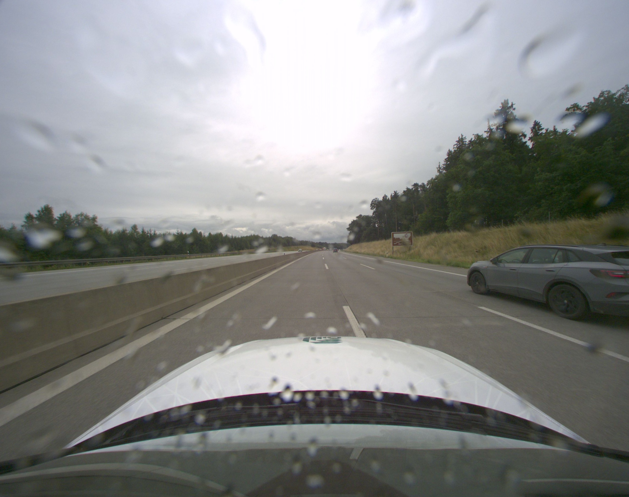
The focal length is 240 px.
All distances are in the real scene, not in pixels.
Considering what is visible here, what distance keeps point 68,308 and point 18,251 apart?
65.5 meters

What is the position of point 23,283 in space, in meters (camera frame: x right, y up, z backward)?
(-14.51, -1.78, -11.55)

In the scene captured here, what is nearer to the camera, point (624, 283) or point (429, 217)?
point (624, 283)

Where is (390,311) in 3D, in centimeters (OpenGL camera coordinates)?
(172, -153, -568)

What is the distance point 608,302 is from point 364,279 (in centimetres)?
779

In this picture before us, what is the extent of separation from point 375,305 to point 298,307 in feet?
6.68

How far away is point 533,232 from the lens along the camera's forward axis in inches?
785

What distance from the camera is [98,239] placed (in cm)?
5463

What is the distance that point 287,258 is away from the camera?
2750 cm

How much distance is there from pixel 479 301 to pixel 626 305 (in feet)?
8.94

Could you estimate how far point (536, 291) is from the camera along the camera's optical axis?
574 centimetres

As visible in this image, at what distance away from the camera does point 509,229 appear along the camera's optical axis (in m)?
23.4

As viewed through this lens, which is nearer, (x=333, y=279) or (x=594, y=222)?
(x=333, y=279)

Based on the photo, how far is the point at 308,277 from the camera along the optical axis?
41.6 feet

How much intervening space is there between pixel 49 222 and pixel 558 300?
7406 cm

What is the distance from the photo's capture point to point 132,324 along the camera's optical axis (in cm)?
440

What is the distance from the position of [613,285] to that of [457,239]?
2943 cm

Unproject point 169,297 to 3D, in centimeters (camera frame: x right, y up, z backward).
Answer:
(-358, -118, -566)

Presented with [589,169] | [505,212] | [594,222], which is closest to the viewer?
[594,222]

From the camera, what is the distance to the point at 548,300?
549 centimetres

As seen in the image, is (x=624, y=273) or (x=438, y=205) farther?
(x=438, y=205)

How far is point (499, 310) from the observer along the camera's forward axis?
5.64 metres

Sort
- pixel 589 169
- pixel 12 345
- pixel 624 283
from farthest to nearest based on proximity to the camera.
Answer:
pixel 589 169, pixel 624 283, pixel 12 345
